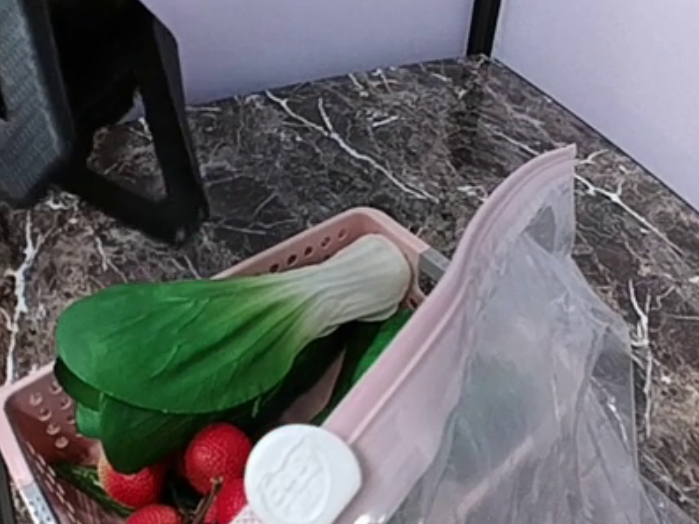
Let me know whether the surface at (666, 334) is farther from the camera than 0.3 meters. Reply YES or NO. YES.
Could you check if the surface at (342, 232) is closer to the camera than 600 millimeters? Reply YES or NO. YES.
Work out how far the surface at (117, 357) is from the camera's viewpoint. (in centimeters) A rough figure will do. 27 centimeters.
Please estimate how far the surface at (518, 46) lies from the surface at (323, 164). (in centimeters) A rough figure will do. 42 centimeters.
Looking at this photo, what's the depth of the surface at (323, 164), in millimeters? 625 millimeters.
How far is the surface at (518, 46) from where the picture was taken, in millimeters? 840 millimeters.
